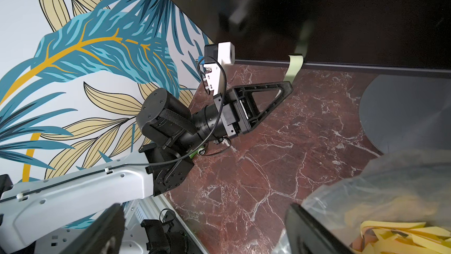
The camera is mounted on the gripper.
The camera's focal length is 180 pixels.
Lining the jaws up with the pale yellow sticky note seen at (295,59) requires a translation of 136 millimetres right and 33 millimetres up.
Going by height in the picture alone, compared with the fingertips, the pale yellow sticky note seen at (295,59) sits higher.
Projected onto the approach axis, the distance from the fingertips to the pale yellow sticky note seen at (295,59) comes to 210 millimetres.
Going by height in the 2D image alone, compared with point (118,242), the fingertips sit higher.
